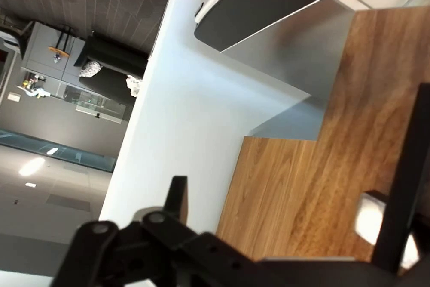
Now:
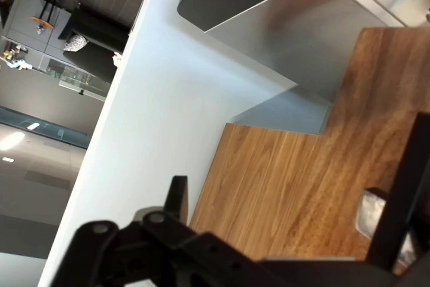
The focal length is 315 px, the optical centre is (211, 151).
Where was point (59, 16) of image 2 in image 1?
[74, 45]
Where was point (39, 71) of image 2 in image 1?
[57, 98]
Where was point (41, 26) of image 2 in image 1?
[57, 55]
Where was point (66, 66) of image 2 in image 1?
[82, 91]
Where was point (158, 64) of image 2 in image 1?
[177, 84]
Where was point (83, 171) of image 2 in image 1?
[111, 188]
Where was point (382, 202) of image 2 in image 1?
moved
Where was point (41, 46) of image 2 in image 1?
[58, 74]
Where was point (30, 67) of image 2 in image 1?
[48, 94]
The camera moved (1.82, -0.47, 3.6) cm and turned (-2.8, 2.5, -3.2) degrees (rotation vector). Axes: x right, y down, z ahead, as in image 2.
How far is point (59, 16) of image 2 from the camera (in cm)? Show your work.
Match in image 1: (74, 45)
Lens distortion: small
Without the rotation = (74, 45) rotated by (2.8, -2.5, 3.2) degrees = (61, 17)
Shift in x = 61 - 59 = 2 px, too small to triangulate
Depth by eye ≈ 543.5 cm
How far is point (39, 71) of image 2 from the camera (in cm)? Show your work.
Match in image 1: (57, 98)
Lens distortion: small
Without the rotation = (57, 98) rotated by (2.8, -2.5, 3.2) degrees = (42, 71)
Shift in x = 42 - 39 = 3 px, too small to triangulate
Depth by eye ≈ 627.7 cm
